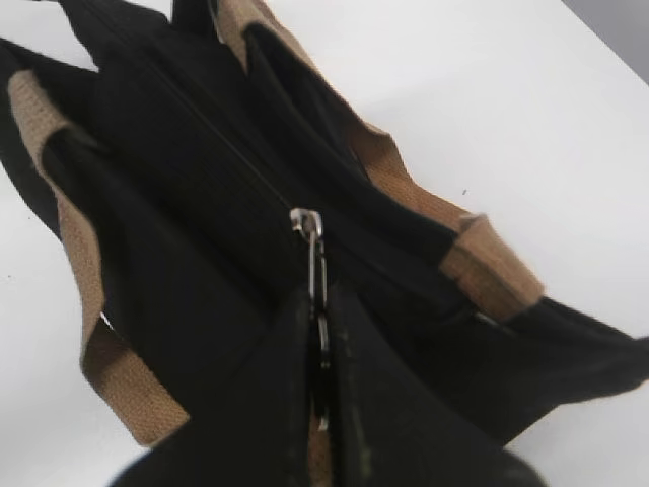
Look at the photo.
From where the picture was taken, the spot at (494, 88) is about 379 millimetres away.
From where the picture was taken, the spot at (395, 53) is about 402 millimetres away.
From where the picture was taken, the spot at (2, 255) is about 359 millimetres away.
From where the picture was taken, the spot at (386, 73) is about 395 millimetres away.
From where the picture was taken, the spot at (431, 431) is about 66 millimetres away.
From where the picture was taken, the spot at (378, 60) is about 401 millimetres away.
